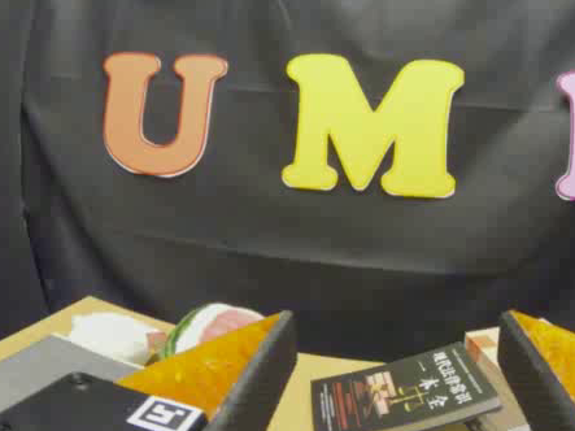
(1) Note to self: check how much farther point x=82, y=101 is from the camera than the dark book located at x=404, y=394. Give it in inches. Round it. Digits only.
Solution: 15
